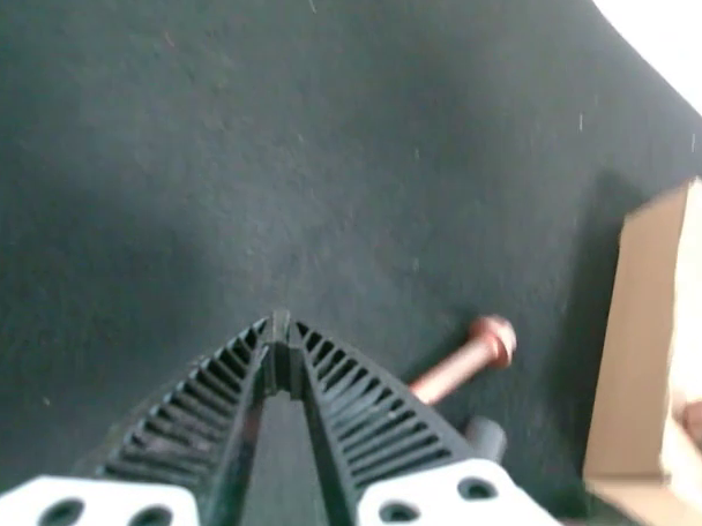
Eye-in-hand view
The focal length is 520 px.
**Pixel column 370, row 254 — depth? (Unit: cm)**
20.9

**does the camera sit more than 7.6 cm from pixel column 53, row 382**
Yes.

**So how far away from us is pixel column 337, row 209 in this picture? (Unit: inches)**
8.5

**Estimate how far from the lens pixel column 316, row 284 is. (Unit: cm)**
19.5

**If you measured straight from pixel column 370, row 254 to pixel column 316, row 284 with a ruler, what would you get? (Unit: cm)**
2.7

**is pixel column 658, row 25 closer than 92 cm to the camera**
Yes.

